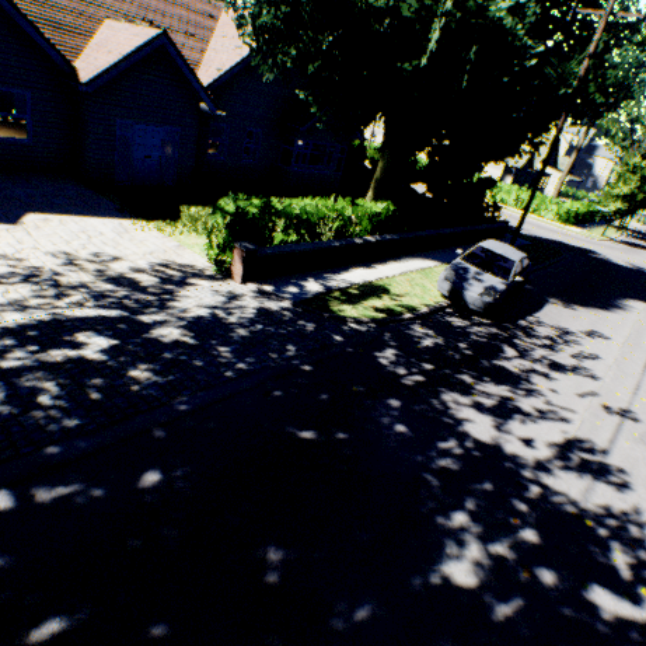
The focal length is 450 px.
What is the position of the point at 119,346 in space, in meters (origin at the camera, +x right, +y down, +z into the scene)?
(-3.38, 0.40, 7.64)

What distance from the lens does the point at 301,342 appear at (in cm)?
918

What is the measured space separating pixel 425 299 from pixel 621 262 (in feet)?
70.0

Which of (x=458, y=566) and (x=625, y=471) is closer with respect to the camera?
(x=458, y=566)

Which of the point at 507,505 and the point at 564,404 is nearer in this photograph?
the point at 507,505

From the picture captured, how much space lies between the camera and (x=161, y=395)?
268 inches

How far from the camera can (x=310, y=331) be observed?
9692 mm

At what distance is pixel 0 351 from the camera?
273 inches

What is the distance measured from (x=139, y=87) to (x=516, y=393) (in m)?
15.9

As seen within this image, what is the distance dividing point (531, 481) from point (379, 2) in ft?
43.6

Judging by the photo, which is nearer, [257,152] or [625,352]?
[625,352]

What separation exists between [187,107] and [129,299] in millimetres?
11561

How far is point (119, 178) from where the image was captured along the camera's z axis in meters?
17.7

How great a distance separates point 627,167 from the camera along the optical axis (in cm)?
3321

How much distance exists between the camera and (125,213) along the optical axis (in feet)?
46.3

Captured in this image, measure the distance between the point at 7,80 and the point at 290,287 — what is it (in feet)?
37.6

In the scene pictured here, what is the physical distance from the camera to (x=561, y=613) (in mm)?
4986

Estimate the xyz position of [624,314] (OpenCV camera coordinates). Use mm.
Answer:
(11555, -318, 16714)

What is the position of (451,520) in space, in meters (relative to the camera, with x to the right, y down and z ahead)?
(1.70, 2.60, 5.85)

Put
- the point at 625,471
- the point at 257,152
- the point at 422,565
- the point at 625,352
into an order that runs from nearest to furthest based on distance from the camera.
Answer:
1. the point at 422,565
2. the point at 625,471
3. the point at 625,352
4. the point at 257,152

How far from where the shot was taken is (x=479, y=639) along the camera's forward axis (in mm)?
4538

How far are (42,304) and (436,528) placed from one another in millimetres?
7709

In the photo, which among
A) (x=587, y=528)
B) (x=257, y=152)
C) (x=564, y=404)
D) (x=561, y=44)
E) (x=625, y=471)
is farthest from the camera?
(x=257, y=152)
